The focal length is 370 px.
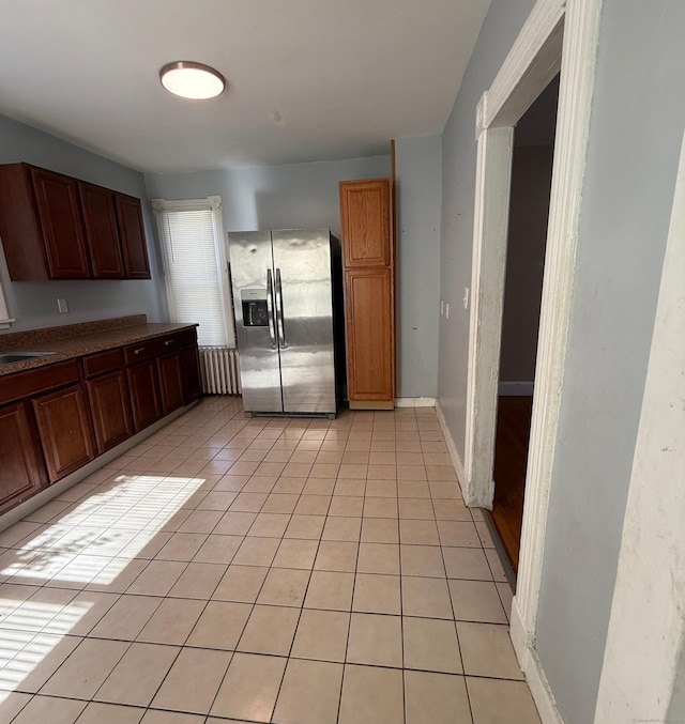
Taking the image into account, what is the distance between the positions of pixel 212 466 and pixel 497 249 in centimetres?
239

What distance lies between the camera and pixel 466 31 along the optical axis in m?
1.90

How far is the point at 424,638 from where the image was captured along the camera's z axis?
1.38 meters

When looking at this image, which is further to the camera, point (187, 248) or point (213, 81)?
point (187, 248)

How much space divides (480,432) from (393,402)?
1.66 meters

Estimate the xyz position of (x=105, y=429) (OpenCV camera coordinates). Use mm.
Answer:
(-1786, 508, 2770)

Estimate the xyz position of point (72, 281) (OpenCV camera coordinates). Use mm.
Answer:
(-2358, -700, 3207)

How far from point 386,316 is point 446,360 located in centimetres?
75

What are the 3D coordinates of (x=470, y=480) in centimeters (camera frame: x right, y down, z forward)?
(74, 69, 212)

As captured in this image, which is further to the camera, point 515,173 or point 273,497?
point 515,173

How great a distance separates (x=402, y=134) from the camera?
10.6ft

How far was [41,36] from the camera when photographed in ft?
6.06

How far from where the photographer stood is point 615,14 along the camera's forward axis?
77cm

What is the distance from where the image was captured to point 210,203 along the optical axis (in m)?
4.09

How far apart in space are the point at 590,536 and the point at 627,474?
0.77 ft

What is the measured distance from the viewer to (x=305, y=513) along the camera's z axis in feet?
7.04

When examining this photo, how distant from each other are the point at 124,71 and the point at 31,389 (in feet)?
6.39

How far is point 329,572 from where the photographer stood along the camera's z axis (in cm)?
171

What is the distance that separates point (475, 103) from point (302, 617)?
2.65 meters

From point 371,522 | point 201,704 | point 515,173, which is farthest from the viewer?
point 515,173

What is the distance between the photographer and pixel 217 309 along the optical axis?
438cm

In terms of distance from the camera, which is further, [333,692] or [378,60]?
[378,60]

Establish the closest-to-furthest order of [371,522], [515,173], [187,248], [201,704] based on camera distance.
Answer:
[201,704]
[371,522]
[515,173]
[187,248]
